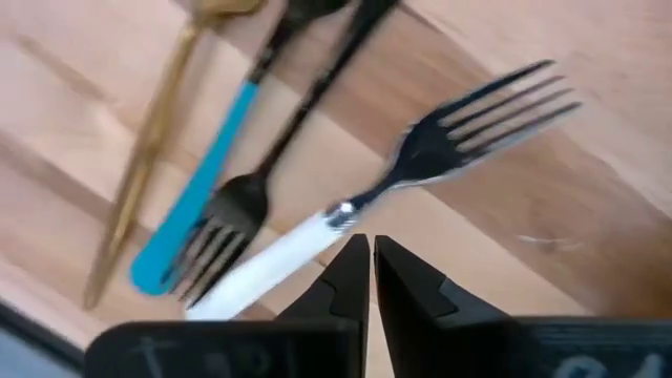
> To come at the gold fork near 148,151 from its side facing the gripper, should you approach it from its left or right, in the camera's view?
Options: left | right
right
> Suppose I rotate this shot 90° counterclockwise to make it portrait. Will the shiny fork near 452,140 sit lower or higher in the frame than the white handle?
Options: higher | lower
higher
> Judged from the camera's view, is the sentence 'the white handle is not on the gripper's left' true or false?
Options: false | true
false
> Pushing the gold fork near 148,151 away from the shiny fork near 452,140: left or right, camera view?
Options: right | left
left
